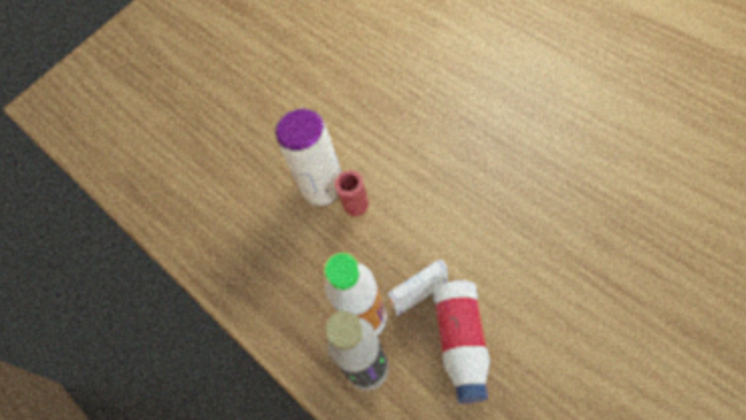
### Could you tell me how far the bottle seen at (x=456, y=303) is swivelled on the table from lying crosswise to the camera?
85°

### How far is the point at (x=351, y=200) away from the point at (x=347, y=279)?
16.6 centimetres

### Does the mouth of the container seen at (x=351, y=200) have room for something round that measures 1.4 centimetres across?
Yep

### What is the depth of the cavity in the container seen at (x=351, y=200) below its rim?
5.3 centimetres

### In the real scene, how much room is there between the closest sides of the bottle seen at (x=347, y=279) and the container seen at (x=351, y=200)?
9.6 centimetres

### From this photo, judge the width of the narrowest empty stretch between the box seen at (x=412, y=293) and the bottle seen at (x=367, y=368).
4.0 centimetres

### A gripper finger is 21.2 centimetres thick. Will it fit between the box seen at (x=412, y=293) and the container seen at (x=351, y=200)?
Nope

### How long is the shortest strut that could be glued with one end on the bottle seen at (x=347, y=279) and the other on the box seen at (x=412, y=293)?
0.9 centimetres

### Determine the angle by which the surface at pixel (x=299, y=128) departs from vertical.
90°

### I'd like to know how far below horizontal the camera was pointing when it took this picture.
63°

